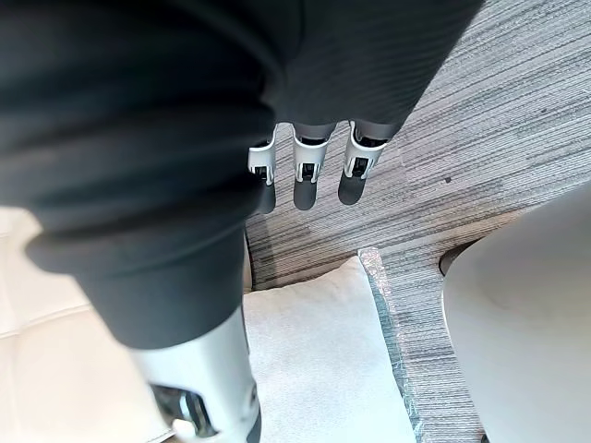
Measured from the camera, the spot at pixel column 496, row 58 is 48.9 cm away.
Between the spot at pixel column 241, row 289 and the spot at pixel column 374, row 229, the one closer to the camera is the spot at pixel column 241, row 289.
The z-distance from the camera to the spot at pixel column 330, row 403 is 41.7 cm.
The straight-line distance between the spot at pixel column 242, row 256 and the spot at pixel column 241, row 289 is 1.0 cm.
